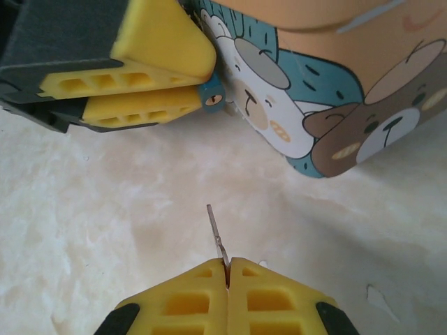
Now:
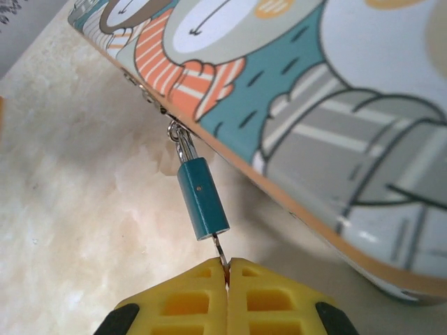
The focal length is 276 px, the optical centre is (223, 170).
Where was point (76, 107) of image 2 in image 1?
hidden
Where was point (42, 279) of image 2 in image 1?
[100, 182]
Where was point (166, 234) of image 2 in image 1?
[209, 143]
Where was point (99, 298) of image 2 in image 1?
[157, 187]
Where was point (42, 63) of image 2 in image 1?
hidden
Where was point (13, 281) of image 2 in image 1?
[71, 186]
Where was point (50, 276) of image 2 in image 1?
[108, 179]
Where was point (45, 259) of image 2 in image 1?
[99, 169]
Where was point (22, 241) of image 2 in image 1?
[72, 159]
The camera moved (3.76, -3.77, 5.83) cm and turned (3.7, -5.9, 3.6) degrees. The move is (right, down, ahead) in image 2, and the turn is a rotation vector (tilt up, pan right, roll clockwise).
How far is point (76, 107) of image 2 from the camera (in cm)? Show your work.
Same point in image 1: hidden, so can't triangulate
Depth ~ 26.0 cm
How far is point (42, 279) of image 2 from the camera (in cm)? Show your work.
Same point in image 1: (100, 182)
Lens distortion: small
Without the rotation = (100, 182) rotated by (-3.7, 5.9, -3.6) degrees = (134, 206)
Disparity in x = 134 - 42 = 92 px
Pixels from centre = 134 - 223 = -89 px
Depth = (focal length * move right - pixels from centre * move ahead) / disparity = (276 * 3.76 - (-89) * 5.83) / 92 = (1037.76 - (-518.87)) / 92 = 1556.63 / 92 = 16.9 cm
